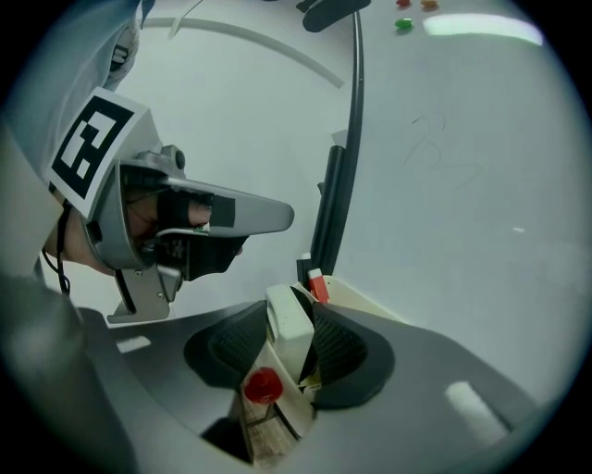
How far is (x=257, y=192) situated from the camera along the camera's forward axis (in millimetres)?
716

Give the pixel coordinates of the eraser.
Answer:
(289, 323)

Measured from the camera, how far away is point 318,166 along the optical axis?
860 millimetres

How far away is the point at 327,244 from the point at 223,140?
2.419ft

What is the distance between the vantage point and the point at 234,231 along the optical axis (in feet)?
0.292

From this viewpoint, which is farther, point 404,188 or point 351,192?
point 351,192

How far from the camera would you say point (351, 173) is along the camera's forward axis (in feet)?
0.499

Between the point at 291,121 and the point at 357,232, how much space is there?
2.879ft

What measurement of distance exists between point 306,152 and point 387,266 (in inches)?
34.21

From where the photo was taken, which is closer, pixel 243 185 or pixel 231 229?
pixel 231 229

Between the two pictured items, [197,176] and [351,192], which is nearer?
[351,192]

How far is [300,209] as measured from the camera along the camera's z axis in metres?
0.864

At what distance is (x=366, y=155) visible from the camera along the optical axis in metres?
0.135

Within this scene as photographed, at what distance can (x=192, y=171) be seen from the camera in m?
0.541

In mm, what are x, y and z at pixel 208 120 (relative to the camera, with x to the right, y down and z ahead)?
(-427, -557, 506)

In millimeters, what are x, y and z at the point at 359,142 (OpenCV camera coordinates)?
(76, -111, 141)

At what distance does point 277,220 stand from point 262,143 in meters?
0.746

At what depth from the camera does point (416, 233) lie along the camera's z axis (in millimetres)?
97
